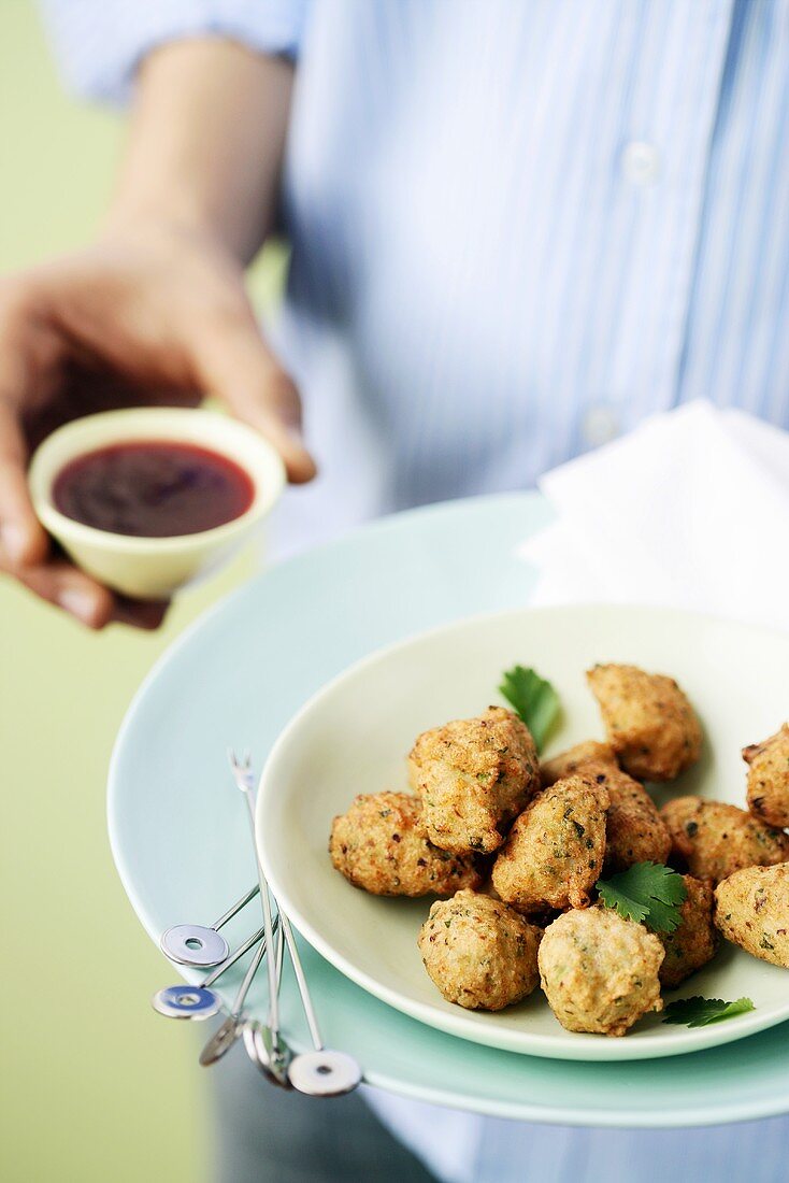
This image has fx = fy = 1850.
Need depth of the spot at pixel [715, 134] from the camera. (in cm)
63.4 centimetres
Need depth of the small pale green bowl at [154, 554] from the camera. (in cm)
58.1 centimetres
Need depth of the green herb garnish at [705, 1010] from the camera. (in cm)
45.1 centimetres
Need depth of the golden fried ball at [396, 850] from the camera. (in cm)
47.5 centimetres
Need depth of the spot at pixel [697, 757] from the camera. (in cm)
53.6 centimetres
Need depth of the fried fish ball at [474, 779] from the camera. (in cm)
47.7 centimetres
